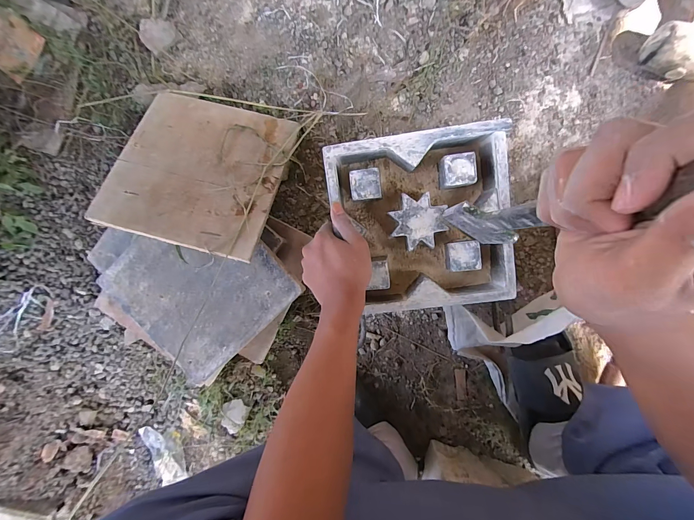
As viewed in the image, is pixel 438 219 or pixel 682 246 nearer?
pixel 682 246

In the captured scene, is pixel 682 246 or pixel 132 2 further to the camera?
pixel 132 2

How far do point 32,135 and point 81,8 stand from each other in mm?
229

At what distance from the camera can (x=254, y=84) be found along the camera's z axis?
530 mm

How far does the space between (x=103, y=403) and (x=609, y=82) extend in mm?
1061

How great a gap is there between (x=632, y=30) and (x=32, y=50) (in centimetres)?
95.0

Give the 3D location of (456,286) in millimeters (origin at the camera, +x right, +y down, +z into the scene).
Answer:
(160, 39, 451)

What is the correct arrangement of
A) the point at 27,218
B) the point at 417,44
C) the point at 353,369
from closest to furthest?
the point at 353,369 → the point at 417,44 → the point at 27,218

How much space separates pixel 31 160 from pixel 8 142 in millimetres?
37

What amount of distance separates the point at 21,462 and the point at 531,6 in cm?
124.6

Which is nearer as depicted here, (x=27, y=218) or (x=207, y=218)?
(x=207, y=218)

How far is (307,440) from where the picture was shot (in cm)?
24.4

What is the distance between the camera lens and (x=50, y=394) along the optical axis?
614 mm

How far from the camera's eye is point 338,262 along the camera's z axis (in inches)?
15.13

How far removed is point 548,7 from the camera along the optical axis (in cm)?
47.1

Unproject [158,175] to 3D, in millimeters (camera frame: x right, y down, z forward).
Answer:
(-286, -128, 466)

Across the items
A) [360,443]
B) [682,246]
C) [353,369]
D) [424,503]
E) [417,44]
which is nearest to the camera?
[682,246]

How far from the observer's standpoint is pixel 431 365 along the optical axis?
0.563m

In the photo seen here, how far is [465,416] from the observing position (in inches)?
21.75

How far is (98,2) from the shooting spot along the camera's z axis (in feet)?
1.693

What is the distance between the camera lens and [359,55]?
50.7 centimetres

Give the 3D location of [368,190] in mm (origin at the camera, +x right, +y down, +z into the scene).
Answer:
(28, -91, 400)

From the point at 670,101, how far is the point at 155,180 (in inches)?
31.28
